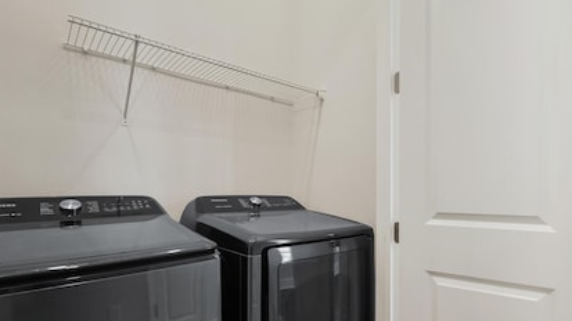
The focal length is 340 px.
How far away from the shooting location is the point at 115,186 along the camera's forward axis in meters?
1.62

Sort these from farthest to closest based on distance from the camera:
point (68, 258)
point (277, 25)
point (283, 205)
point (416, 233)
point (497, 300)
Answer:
point (277, 25), point (283, 205), point (416, 233), point (497, 300), point (68, 258)

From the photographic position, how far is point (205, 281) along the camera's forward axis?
1011mm

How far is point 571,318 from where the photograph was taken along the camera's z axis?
910mm

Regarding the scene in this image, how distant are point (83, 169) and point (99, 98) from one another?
0.32 meters

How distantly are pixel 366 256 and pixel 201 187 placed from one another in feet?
3.09

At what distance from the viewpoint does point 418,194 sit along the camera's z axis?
130cm

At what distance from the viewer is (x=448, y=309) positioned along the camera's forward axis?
118 centimetres

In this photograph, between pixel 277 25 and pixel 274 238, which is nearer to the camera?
pixel 274 238

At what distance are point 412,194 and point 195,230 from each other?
947 millimetres

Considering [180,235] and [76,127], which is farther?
[76,127]

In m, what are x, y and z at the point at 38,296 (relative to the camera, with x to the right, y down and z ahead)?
(-0.53, 0.30, 0.80)

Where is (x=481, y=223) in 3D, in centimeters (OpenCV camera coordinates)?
(70, 23, 112)

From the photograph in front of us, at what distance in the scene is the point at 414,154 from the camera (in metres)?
1.32

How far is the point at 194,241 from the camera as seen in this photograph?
107 cm

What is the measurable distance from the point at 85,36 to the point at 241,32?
80 cm

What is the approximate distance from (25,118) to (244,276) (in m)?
1.07

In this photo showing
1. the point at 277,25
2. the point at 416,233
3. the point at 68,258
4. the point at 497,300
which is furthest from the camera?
the point at 277,25

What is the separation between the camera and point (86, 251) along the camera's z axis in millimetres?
925

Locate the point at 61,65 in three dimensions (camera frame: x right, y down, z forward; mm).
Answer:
(-906, -381, 1556)

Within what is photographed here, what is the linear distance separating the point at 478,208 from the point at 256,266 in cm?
81

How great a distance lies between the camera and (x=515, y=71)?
1.08 meters

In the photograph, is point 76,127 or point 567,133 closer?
point 567,133
